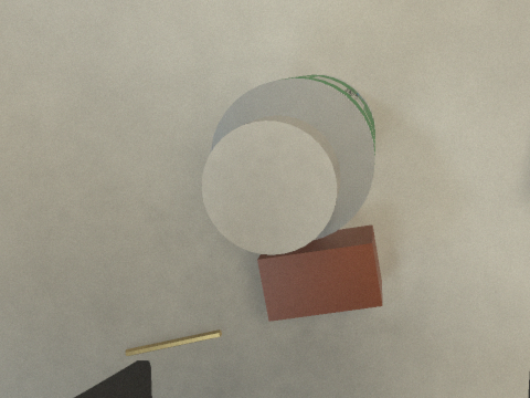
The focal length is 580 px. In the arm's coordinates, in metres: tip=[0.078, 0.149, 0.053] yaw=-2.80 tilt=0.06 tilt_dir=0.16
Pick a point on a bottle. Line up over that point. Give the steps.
Bottle: pixel (289, 163)
Going straight down, the gripper lands at: (356, 248)
Error right in the picture: about -0.013 m
Error up in the picture: about 0.047 m
Picture right, in the arm's axes = (cos(yaw), sin(yaw)) = (cos(-2.80), sin(-2.80)) = (-0.942, -0.335)
Picture up, in the arm's axes = (-sin(yaw), cos(yaw)) = (0.335, -0.942)
Move = error right * picture right + error up * picture up = -0.013 * (-0.942, -0.335) + 0.047 * (0.335, -0.942) = (0.028, -0.040) m
New position = tip + move = (0.078, 0.149) + (0.028, -0.040) = (0.106, 0.109) m
Length of the move = sqrt(0.028^2 + (-0.040)^2) = 0.049 m
Lined up before moving (within 0.02 m)? 0.049 >= 0.02, so no
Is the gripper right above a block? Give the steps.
Block: pixel (324, 275)
Going straight down, the gripper lands at: (356, 248)
Error right in the picture: about -0.013 m
Error up in the picture: about -0.011 m
Picture right, in the arm's axes = (cos(yaw), sin(yaw)) = (cos(-2.80), sin(-2.80)) = (-0.942, -0.335)
Picture up, in the arm's axes = (-sin(yaw), cos(yaw)) = (0.335, -0.942)
Move = error right * picture right + error up * picture up = -0.013 * (-0.942, -0.335) + (-0.011) * (0.335, -0.942) = (0.009, 0.015) m
New position = tip + move = (0.078, 0.149) + (0.009, 0.015) = (0.087, 0.164) m
Length of the move = sqrt(0.009^2 + 0.015^2) = 0.017 m
Lined up (within 0.02 m)? 0.017 < 0.02, so yes
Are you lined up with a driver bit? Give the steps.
Driver bit: pixel (173, 343)
Going straight down, the gripper lands at: (356, 248)
Error right in the picture: about -0.080 m
Error up in the picture: about -0.052 m
Picture right, in the arm's axes = (cos(yaw), sin(yaw)) = (cos(-2.80), sin(-2.80)) = (-0.942, -0.335)
Picture up, in the arm's axes = (-sin(yaw), cos(yaw)) = (0.335, -0.942)
Move = error right * picture right + error up * picture up = -0.080 * (-0.942, -0.335) + (-0.052) * (0.335, -0.942) = (0.058, 0.076) m
New position = tip + move = (0.078, 0.149) + (0.058, 0.076) = (0.136, 0.225) m
Length of the move = sqrt(0.058^2 + 0.076^2) = 0.096 m
Lined up (within 0.02 m)? 0.096 >= 0.02, so no
